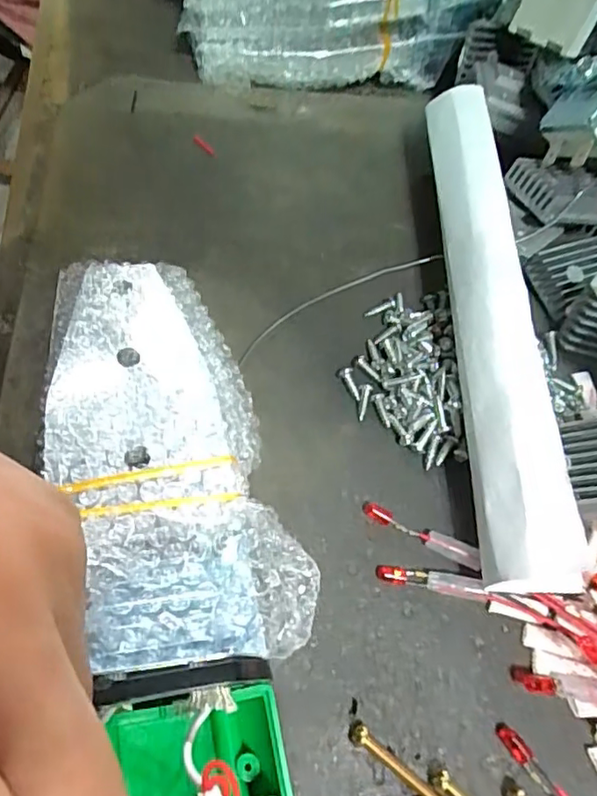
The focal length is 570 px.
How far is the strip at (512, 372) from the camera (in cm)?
23.0
